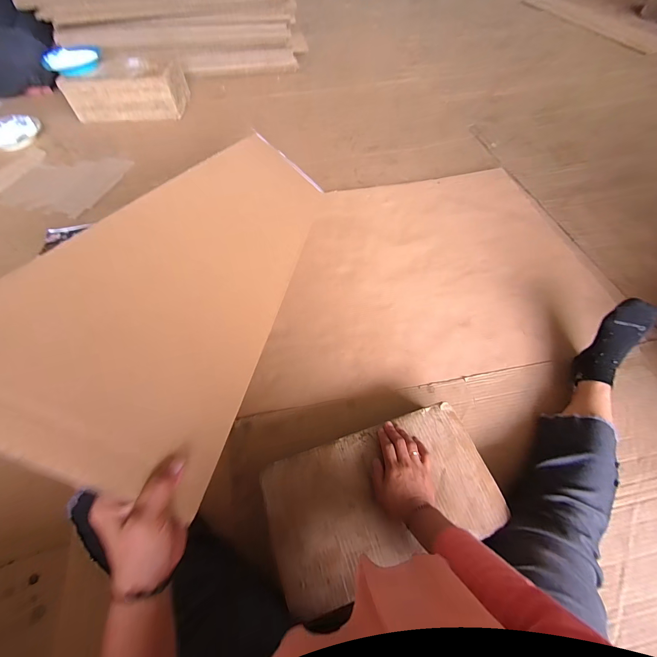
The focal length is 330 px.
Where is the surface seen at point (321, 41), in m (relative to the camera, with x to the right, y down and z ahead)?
(-0.038, -1.474, 1.685)

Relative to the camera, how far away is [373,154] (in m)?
1.21

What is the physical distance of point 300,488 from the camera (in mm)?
529

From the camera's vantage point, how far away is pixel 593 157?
112.3cm

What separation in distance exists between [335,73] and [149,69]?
790 millimetres

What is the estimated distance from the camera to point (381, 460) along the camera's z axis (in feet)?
1.82

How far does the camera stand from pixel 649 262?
37.62 inches

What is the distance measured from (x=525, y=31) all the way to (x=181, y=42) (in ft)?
5.49

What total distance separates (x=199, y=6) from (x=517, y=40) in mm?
1489

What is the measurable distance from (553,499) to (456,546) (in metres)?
0.24

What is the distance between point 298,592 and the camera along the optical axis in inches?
18.30

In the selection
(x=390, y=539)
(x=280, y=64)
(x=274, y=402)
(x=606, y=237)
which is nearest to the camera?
(x=390, y=539)

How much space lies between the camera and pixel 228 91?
1.42 metres

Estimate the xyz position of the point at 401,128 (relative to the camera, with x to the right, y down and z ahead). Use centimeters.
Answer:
(29.1, -79.4, 130.5)

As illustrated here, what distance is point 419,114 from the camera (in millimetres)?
1360

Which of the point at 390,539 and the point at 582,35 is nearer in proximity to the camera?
the point at 390,539

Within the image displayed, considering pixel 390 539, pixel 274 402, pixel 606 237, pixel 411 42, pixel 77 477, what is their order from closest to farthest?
pixel 77 477 → pixel 390 539 → pixel 274 402 → pixel 606 237 → pixel 411 42

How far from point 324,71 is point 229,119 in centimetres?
56.2

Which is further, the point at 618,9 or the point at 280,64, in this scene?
the point at 618,9

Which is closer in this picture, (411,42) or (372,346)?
(372,346)

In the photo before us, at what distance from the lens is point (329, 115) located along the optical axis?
1.32 m

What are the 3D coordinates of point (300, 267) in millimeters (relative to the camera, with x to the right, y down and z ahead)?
(-74, -162, 871)

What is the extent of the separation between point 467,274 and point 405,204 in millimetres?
297
